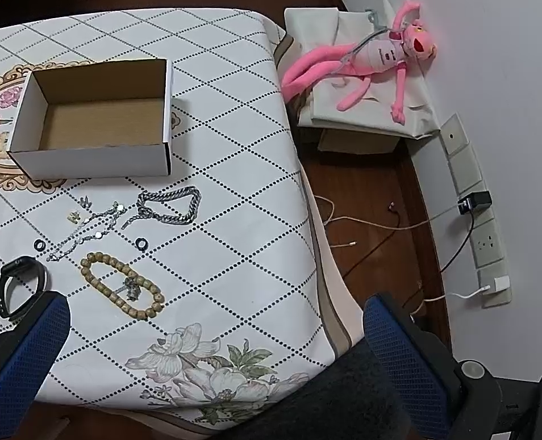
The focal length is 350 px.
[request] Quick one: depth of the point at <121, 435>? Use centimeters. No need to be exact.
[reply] It's roughly 63 cm from the lens.
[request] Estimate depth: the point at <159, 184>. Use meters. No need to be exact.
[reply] Approximately 0.39 m.
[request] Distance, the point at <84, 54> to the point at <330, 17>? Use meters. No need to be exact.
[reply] Estimated: 0.74 m.
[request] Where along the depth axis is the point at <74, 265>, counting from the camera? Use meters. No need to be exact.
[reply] Its depth is about 0.34 m.
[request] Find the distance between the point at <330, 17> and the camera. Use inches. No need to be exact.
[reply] Close to 35 in.
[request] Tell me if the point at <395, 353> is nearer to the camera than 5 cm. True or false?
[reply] false
